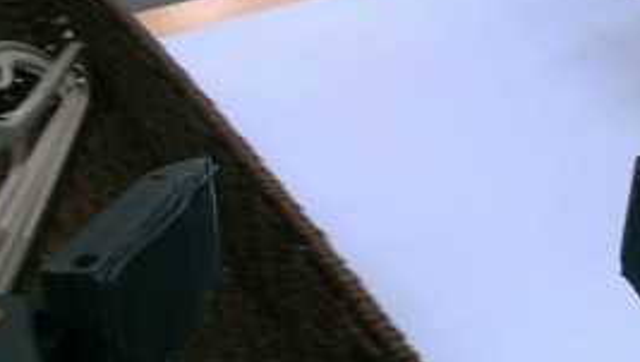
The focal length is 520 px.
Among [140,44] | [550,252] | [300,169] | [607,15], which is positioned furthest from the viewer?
[607,15]

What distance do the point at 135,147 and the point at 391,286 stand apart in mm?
185

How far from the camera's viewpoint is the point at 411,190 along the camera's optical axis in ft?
1.128

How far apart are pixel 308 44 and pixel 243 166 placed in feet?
1.047

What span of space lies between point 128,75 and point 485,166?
0.238m

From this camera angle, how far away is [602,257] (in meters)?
0.306

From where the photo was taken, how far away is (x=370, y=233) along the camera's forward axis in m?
0.316

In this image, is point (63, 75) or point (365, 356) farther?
point (63, 75)

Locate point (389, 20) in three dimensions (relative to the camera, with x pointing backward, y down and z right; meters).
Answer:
(-0.515, -0.162, 0.071)

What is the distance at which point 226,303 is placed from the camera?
0.271 m

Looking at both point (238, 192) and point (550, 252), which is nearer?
point (238, 192)

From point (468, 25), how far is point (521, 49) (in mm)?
61

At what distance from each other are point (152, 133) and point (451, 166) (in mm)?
198

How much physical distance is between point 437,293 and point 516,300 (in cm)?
4.5

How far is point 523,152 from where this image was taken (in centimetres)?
37.5

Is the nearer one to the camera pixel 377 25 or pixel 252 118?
pixel 252 118

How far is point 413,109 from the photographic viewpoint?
408 millimetres

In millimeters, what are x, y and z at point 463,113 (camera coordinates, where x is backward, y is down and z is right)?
(-406, -54, 116)

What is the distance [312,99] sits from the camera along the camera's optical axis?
0.414m

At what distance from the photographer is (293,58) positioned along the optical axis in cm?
45.6

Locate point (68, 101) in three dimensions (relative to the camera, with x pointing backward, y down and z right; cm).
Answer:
(-37.0, -5.5, -17.2)

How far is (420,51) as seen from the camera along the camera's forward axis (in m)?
0.473

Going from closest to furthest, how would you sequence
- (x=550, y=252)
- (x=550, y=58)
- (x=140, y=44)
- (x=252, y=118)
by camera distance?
(x=140, y=44) < (x=550, y=252) < (x=252, y=118) < (x=550, y=58)
